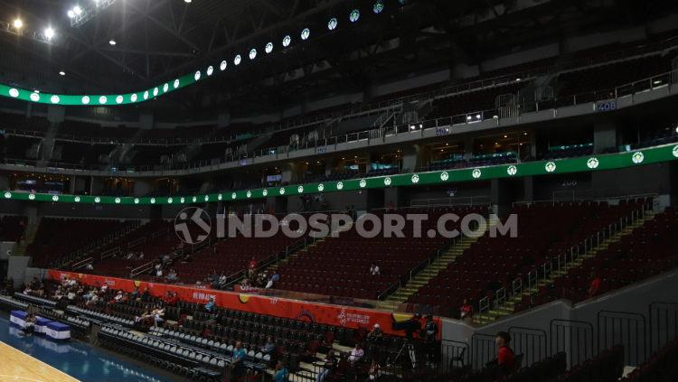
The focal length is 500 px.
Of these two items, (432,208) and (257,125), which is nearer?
(432,208)

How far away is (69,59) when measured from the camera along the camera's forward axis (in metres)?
41.2

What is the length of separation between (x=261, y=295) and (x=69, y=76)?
3818 cm

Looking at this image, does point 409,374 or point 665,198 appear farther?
point 665,198

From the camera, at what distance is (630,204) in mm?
19219

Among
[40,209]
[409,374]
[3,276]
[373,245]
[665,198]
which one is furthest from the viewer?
[40,209]

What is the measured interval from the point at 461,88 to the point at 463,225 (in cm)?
1225

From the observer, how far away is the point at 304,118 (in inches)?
1613

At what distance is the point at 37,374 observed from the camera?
13367 millimetres

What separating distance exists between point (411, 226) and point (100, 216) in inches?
1228

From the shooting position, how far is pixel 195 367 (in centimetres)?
1450

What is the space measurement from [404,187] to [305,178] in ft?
26.6

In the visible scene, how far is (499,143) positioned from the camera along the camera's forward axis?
28.0 m

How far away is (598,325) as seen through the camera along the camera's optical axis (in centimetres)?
1079

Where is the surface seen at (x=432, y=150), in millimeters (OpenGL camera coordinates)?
(5568, 2421, -29953)

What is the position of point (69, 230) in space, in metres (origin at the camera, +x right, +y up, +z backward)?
(-21.51, -3.17, -40.12)

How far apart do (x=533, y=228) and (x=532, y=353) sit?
30.4ft

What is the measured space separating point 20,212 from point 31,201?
1.17m

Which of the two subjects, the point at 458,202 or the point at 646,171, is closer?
the point at 646,171

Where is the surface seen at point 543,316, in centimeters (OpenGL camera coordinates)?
(493, -303, -1212)

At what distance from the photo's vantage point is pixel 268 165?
3734 centimetres

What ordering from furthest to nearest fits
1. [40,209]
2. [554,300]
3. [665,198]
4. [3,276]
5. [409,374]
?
[40,209] > [3,276] > [665,198] > [554,300] > [409,374]

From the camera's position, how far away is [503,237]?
20.1 m
